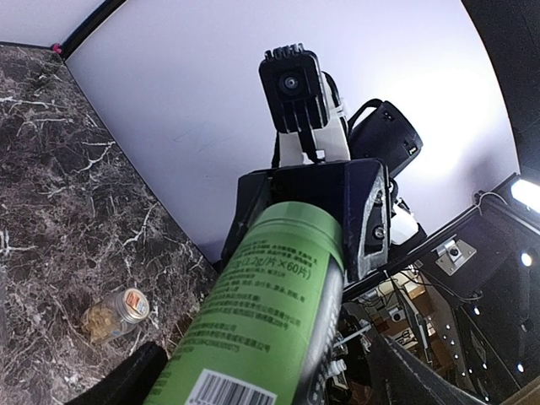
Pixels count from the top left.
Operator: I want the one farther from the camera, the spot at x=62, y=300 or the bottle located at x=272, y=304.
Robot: the spot at x=62, y=300
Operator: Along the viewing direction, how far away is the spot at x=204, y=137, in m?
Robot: 0.667m
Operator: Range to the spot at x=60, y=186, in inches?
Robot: 15.0in
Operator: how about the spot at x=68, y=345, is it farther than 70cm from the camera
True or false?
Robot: false
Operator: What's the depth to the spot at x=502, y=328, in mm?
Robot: 3399mm
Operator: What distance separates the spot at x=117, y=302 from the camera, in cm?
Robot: 28.0cm
